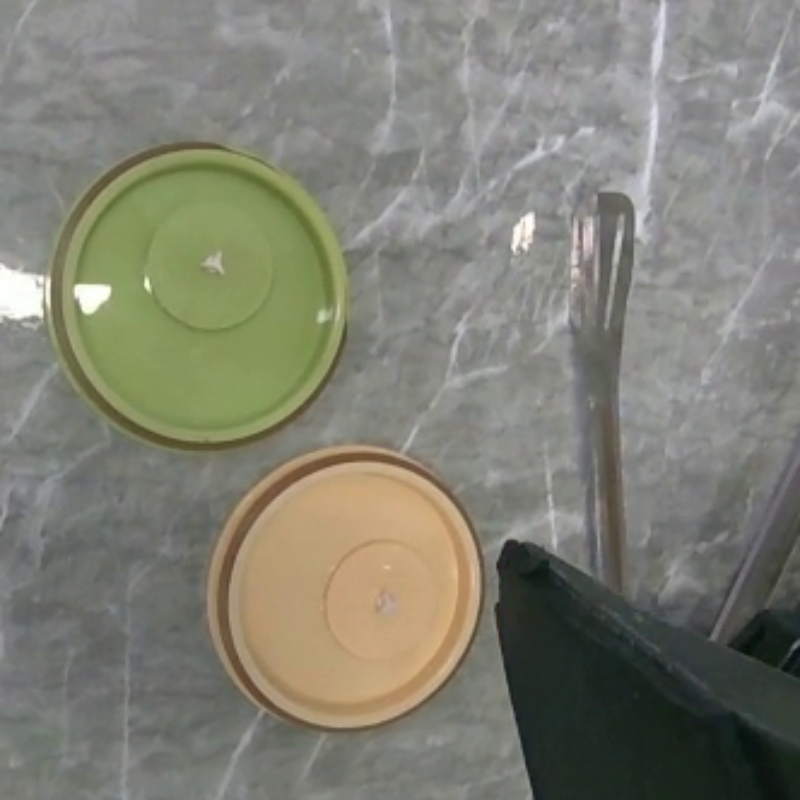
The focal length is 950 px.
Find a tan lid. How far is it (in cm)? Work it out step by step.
Location: (348, 581)
Edges: (344, 449), (344, 728)
Apparent size = 728 − 449 = 279 px
True size ≈ 10.9 cm
Distance from the camera = focal length × true size / apparent size = 950 × 10.9 / 279 = 37.1 cm
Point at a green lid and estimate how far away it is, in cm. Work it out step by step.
Location: (198, 283)
Edges: (196, 145), (196, 446)
Apparent size = 446 − 145 = 301 px
True size ≈ 10.8 cm
Distance from the camera = focal length × true size / apparent size = 950 × 10.8 / 301 = 34.1 cm
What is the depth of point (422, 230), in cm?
37.8
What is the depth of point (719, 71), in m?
0.411
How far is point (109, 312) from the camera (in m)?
0.337
